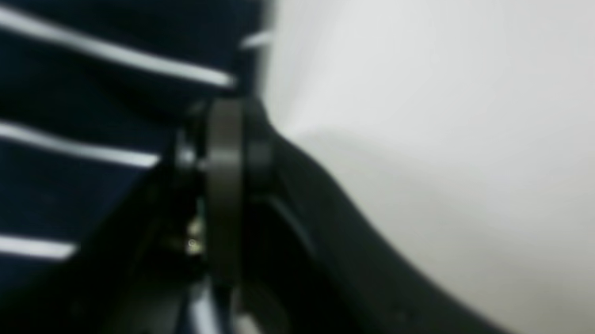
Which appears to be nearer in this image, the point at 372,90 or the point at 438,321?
the point at 438,321

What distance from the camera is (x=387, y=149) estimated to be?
11.8 cm

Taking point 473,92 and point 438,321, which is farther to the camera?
point 473,92

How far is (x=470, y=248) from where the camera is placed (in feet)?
0.36

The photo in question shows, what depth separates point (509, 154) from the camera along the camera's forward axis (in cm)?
11.0

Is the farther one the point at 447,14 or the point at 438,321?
the point at 447,14

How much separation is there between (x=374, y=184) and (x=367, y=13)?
0.157ft

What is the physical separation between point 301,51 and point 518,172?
0.210 feet

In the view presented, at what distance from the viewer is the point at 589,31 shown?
10.8 centimetres

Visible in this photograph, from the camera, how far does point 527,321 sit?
104 mm

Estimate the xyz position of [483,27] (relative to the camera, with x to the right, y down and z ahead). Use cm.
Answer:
(4.5, -3.5, 11.4)

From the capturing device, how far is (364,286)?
0.06m

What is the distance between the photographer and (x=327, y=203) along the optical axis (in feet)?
0.26

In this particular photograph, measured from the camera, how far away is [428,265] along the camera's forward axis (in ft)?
0.36

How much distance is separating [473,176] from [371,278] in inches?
2.25

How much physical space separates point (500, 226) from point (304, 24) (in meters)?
0.07

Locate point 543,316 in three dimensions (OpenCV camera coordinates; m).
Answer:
(0.053, 0.033, 0.104)

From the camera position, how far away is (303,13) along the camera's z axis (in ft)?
0.43

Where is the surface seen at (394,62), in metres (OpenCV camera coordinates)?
(0.025, -0.028, 0.120)

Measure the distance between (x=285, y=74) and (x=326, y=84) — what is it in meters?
0.01

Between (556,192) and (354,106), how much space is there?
5.0 centimetres
